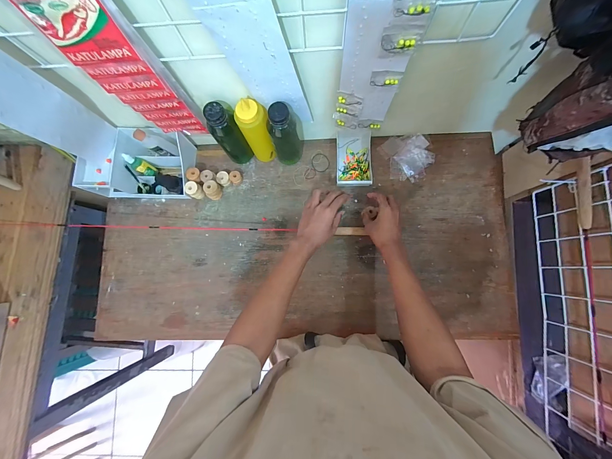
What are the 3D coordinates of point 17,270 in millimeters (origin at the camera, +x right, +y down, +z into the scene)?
(-642, 92, 575)

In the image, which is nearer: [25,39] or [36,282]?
[25,39]

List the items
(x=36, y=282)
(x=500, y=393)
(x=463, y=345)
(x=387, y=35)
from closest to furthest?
1. (x=387, y=35)
2. (x=36, y=282)
3. (x=500, y=393)
4. (x=463, y=345)

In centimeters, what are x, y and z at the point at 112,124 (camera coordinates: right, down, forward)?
(-43.3, -23.5, 57.5)

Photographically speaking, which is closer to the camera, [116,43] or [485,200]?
[116,43]

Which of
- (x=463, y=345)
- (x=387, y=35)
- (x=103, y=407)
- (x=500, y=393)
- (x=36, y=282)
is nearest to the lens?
(x=387, y=35)

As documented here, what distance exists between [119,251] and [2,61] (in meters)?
0.42

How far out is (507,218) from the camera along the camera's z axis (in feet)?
2.32

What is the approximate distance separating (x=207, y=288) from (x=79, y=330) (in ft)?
2.85

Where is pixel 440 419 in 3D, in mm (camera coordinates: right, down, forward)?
(131, 186, 252)

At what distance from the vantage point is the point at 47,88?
1.379 ft

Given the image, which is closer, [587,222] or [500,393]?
[587,222]

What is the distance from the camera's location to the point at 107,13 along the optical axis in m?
0.31

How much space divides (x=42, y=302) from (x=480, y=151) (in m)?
1.07

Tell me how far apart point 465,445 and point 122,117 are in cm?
80.7

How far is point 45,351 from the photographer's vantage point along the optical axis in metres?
0.57

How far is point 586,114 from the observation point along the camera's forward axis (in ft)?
1.09

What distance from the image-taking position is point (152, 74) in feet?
1.32

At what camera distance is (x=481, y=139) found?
630mm

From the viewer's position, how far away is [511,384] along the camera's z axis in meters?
0.66

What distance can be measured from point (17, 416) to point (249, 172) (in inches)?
27.91

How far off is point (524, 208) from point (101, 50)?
89.3 cm

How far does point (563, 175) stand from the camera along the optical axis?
1.736 ft
